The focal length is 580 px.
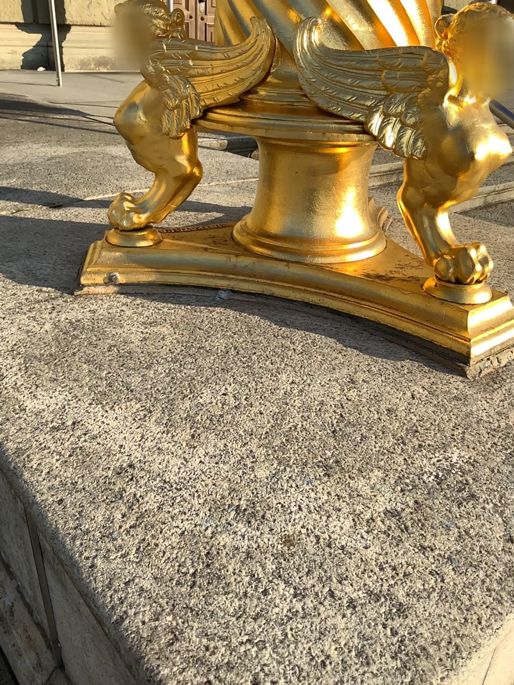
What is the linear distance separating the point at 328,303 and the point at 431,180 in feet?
0.88

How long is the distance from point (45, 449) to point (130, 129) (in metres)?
0.62

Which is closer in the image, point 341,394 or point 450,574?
point 450,574

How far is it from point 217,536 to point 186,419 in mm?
199

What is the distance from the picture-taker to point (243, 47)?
35.6 inches

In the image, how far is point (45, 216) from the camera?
4.88 ft

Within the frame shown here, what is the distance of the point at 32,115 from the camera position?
284cm

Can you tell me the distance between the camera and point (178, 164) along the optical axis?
1074 millimetres

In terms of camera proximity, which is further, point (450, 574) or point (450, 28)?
point (450, 28)

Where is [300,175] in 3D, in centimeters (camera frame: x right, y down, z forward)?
(8, -31, 107)

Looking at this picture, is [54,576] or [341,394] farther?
[54,576]

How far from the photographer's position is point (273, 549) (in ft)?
1.87

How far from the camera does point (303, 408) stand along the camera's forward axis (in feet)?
2.57

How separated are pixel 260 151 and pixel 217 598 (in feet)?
2.79

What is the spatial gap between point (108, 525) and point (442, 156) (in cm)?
68

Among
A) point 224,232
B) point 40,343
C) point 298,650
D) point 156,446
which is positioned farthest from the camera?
point 224,232

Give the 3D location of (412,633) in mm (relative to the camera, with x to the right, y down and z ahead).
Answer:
(134, 251, 501)

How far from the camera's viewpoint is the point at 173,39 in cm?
97

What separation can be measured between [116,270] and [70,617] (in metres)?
0.73

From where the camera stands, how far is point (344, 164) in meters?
1.05

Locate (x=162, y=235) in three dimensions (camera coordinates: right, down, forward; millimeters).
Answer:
(-190, -216, 1160)

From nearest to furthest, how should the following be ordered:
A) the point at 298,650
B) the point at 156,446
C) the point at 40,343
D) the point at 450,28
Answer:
1. the point at 298,650
2. the point at 156,446
3. the point at 450,28
4. the point at 40,343

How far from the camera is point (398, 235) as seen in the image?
1.41m
